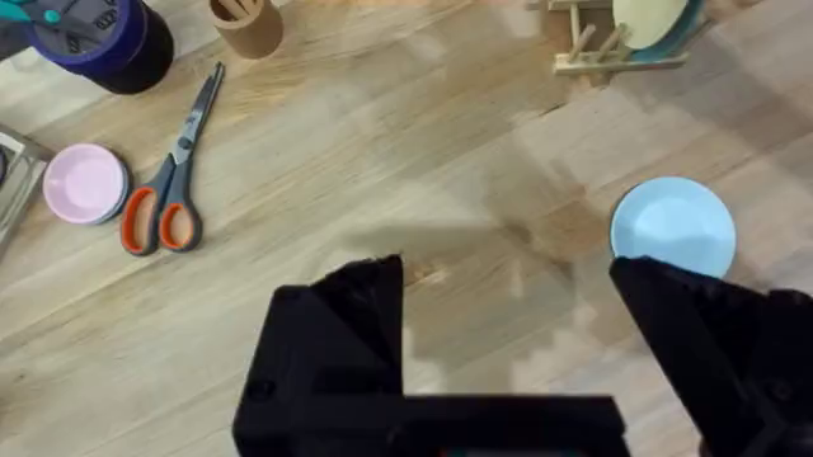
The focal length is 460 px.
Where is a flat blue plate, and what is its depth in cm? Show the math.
Position in the image: (672, 229)
Edge pixels: (615, 210), (736, 234)
Apparent size = sqrt((736 - 615)**2 + (234 - 210)**2) = 123 px
Real size ~ 11.3 cm
Distance from the camera = focal length * real size / apparent size = 460 * 11.3 / 123 = 42.3 cm
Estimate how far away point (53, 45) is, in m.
0.414
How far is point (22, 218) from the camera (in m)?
0.471
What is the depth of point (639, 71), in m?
0.461
